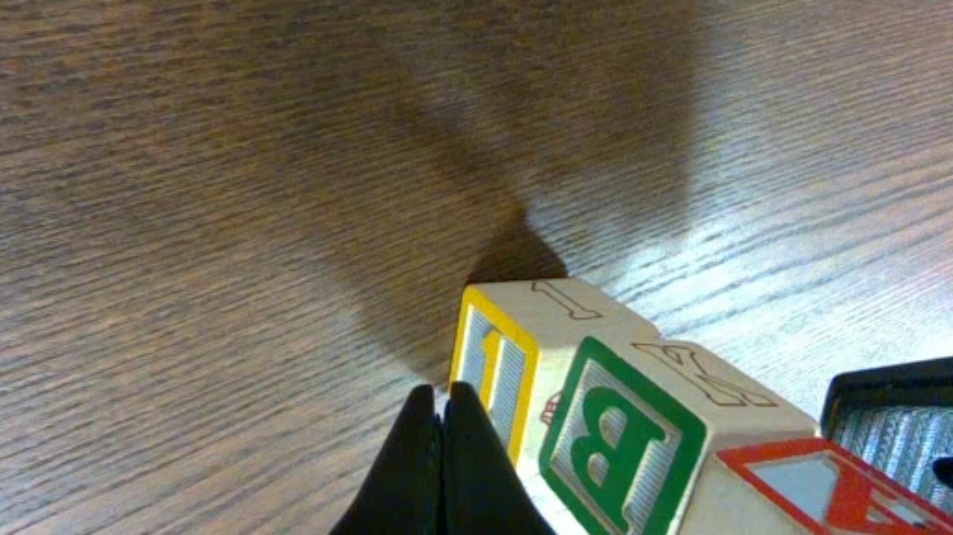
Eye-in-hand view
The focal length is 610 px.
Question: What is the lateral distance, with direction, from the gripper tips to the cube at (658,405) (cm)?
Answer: 3.4 to the right

